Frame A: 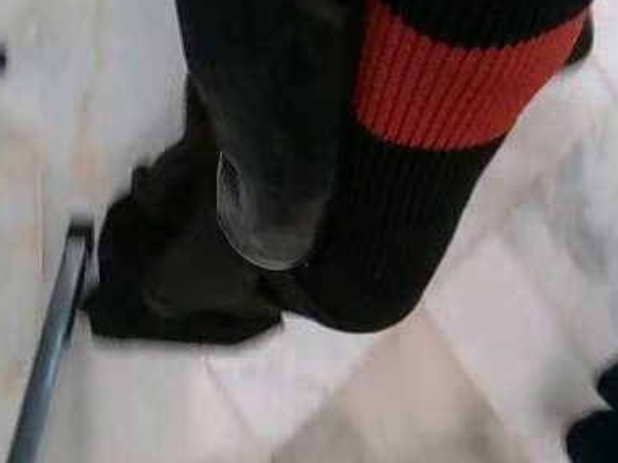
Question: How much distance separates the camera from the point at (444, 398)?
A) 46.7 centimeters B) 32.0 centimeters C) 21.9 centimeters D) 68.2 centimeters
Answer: D

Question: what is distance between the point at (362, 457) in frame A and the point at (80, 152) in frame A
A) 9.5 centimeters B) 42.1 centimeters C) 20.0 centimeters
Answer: B

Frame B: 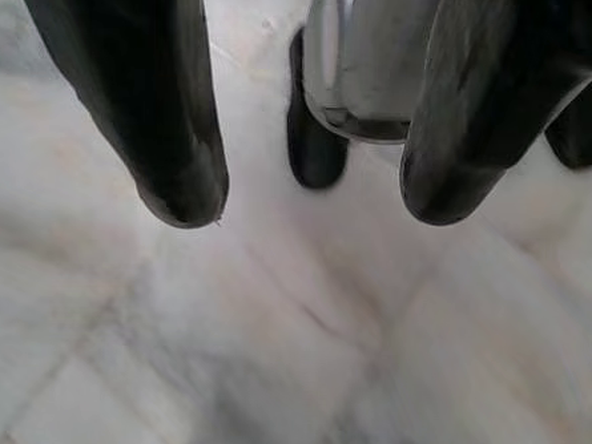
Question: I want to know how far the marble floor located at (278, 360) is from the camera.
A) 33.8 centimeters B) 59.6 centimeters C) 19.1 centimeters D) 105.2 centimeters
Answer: B

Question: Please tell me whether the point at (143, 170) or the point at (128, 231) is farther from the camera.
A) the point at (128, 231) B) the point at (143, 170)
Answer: A

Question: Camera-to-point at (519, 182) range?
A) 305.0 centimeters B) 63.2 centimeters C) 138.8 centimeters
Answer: B

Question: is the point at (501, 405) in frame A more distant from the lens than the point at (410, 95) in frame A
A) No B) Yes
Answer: B

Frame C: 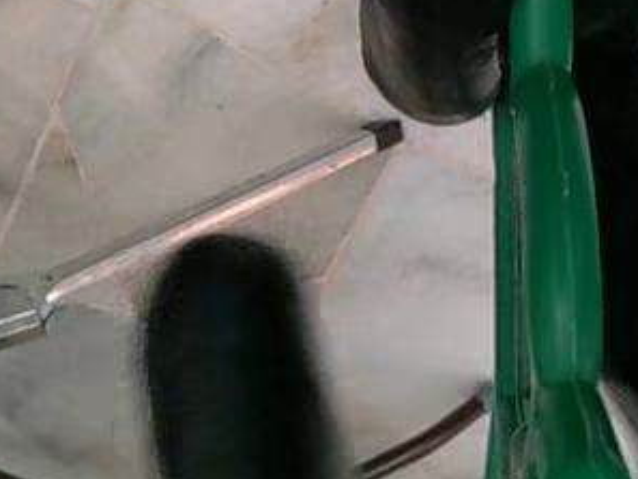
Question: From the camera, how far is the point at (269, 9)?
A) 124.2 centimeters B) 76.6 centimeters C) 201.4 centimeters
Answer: B

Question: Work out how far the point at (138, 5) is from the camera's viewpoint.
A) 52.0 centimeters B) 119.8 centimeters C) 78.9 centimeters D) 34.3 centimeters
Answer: C

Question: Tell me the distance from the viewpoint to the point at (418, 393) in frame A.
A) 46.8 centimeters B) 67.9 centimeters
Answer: B

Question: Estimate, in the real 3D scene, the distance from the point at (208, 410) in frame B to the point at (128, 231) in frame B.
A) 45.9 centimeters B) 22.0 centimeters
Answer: B

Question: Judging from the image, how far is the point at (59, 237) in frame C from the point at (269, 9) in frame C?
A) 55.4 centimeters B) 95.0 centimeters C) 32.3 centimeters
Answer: C

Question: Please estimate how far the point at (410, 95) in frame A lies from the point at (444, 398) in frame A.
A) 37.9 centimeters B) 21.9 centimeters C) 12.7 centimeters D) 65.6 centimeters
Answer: D

